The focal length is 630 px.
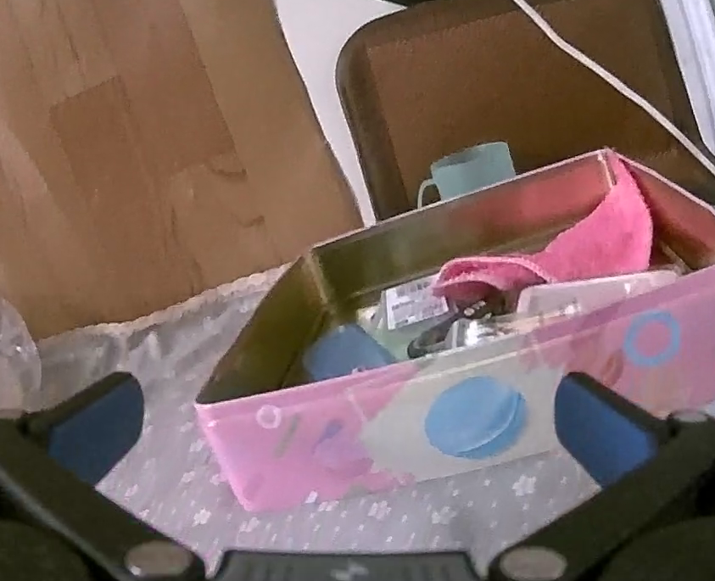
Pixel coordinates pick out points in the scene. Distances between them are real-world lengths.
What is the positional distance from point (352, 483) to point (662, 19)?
571 mm

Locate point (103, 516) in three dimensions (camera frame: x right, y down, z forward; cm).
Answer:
(-2.9, 2.7, 6.6)

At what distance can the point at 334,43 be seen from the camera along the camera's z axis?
59.2 cm

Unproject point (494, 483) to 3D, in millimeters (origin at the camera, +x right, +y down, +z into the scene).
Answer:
(63, 91, 281)

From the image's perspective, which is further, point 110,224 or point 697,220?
point 110,224

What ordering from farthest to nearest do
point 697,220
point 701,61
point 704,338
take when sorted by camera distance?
point 701,61
point 697,220
point 704,338

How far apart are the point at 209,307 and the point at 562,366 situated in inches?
18.40

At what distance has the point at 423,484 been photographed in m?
0.299

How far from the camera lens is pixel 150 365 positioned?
0.637 meters

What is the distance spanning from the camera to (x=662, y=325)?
0.255 m

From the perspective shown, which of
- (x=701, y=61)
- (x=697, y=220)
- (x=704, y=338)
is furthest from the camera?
(x=701, y=61)

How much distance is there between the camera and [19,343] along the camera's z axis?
2.032 feet

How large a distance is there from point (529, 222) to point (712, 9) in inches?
11.49

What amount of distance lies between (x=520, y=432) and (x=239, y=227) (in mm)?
437

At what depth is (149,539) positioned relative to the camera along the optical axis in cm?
6.3

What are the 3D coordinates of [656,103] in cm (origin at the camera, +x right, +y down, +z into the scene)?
(31.6, -19.2, 59.2)

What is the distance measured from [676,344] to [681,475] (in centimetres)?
21.0

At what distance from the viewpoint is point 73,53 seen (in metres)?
0.570

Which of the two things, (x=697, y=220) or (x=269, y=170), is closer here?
(x=697, y=220)

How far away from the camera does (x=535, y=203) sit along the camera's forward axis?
1.767ft

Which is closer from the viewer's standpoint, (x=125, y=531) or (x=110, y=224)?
(x=125, y=531)

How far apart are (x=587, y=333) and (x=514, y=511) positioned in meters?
0.084

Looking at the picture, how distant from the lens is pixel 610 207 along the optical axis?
1.604 feet
